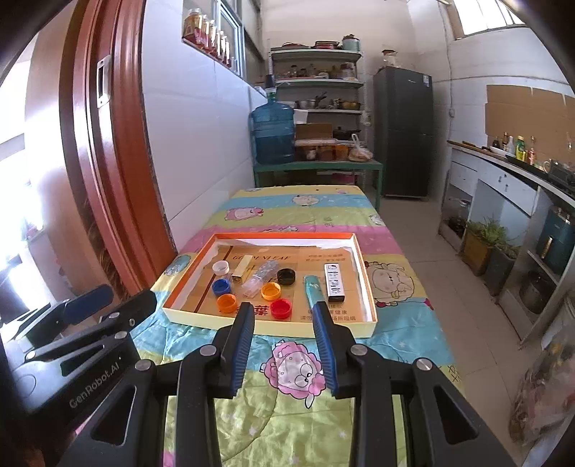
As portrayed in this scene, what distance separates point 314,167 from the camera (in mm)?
1274

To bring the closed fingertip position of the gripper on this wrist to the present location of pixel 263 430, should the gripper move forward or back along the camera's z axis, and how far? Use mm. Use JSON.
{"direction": "forward", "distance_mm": 41}

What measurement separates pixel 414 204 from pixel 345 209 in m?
1.895

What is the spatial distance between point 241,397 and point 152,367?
185 mm

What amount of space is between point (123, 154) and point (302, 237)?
0.391 metres

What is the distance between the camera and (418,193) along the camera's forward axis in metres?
2.126

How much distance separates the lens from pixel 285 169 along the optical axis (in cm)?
128.3

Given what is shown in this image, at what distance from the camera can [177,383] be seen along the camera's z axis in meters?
0.063

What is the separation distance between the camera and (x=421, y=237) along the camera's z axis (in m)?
1.468

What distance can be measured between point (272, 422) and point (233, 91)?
3.840ft

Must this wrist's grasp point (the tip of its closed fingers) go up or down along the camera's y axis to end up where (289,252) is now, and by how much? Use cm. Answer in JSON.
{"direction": "up", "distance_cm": 3.4}

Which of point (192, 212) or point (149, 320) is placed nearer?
point (149, 320)

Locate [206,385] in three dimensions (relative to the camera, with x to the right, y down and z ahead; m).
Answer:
(-0.026, 0.045, 0.060)

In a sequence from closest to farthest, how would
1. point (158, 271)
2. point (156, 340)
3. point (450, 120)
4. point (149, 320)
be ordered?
point (156, 340)
point (149, 320)
point (158, 271)
point (450, 120)

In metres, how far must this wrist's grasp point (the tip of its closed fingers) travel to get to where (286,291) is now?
0.220

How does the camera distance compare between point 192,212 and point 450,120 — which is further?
point 450,120

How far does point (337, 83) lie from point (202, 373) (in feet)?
8.386

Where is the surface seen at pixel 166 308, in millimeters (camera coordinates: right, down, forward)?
(-174, 84, 281)

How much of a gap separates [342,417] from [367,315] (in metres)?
0.150

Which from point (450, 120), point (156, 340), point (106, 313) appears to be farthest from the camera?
point (450, 120)

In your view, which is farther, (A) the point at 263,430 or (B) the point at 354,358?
(A) the point at 263,430

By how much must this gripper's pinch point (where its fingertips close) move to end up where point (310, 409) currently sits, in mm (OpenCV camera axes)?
(25, 132, 60)

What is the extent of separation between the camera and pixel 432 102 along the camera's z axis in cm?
151.5

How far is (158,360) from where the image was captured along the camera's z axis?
24.0cm

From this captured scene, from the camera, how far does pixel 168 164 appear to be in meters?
0.429

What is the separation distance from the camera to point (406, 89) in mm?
1509

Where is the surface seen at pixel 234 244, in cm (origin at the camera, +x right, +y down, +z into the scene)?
(-11.2, -1.4, 47.7)
